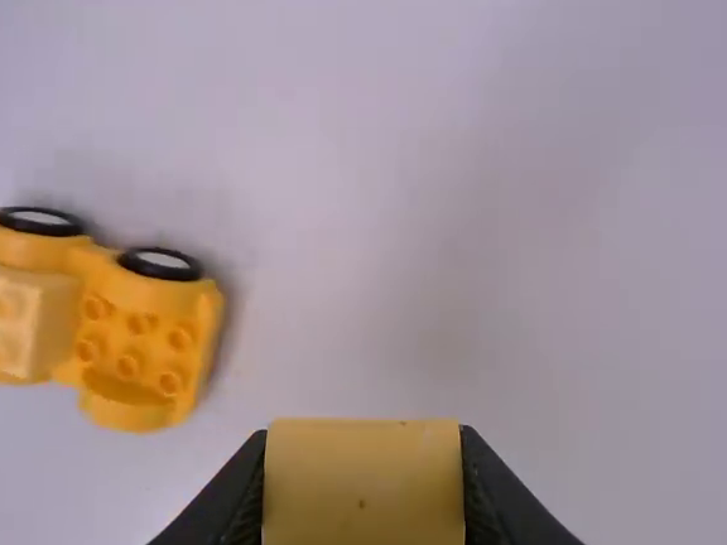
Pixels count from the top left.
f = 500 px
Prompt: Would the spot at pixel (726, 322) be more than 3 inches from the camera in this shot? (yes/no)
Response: yes

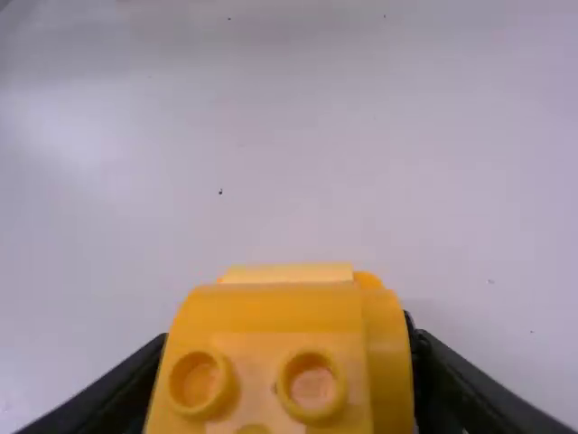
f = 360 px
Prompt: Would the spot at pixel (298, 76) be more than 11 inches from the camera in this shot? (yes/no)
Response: no

